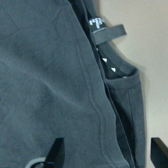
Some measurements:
pixel x=77, y=137 depth from viewpoint (centimeters) = 25
pixel x=4, y=95 depth from viewpoint (centimeters) = 27
pixel x=13, y=95 depth from viewpoint (centimeters) = 27
pixel x=15, y=162 depth from viewpoint (centimeters) = 27
pixel x=49, y=60 depth from viewpoint (centimeters) = 25
